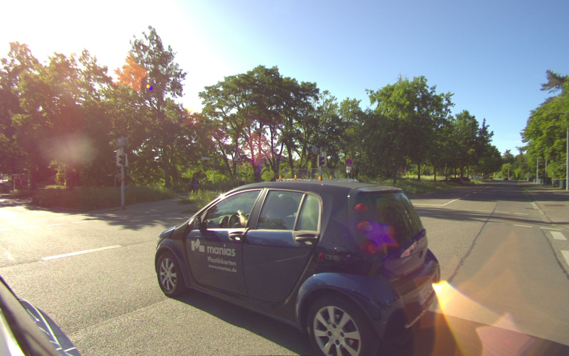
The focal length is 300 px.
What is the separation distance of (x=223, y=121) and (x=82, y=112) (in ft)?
74.5

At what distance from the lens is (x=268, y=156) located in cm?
4470

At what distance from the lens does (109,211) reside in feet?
49.1

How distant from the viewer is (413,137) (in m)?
26.2

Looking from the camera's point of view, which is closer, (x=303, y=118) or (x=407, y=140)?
(x=407, y=140)

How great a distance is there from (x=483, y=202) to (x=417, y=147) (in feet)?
38.9

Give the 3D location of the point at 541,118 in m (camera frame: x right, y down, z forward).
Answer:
(36.76, -8.01, 41.53)

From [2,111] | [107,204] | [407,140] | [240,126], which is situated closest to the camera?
[107,204]

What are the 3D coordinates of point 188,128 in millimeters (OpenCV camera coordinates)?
(-9208, -4729, 29529)

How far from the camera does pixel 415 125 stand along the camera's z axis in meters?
29.0

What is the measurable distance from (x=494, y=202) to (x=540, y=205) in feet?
6.85

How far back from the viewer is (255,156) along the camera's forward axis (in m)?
41.3

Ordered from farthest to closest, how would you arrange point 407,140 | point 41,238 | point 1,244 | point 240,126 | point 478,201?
point 240,126
point 407,140
point 478,201
point 41,238
point 1,244

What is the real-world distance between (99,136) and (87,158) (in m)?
1.87

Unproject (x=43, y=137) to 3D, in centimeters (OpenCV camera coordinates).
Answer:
(-1627, -264, 2034)

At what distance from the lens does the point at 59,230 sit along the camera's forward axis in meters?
8.75

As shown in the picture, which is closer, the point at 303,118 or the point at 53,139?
the point at 53,139

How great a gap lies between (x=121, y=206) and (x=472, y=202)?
20.1m

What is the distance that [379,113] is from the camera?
3032 centimetres

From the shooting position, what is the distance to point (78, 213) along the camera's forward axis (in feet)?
47.7

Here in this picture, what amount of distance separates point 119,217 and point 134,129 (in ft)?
59.7

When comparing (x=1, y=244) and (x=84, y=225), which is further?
(x=84, y=225)

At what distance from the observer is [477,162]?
58721mm
